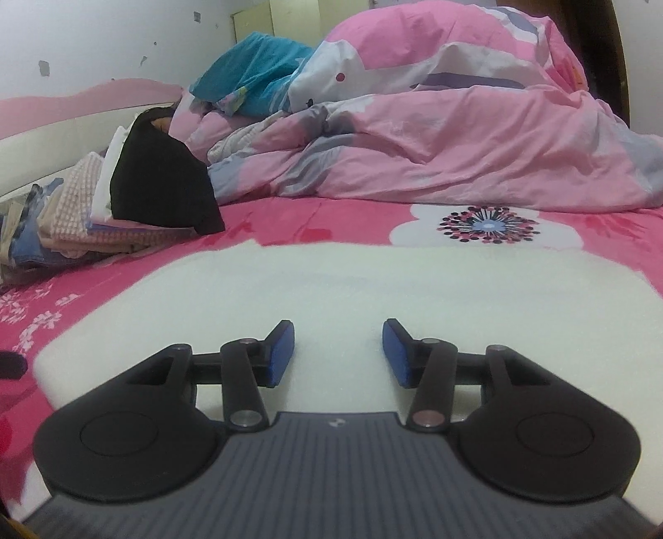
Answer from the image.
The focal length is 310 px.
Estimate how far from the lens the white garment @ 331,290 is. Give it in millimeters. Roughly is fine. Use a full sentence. The z-distance from the camera to the white garment @ 331,290 is 200 millimetres.
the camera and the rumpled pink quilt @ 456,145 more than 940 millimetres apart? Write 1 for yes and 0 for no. 0
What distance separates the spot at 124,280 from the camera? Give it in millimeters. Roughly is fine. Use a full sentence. The spot at 124,280 lies at roughly 361 millimetres from the camera.
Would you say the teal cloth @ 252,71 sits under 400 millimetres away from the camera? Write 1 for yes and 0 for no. 0
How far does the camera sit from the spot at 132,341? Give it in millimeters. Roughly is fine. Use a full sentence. The spot at 132,341 is at a depth of 162 millimetres.
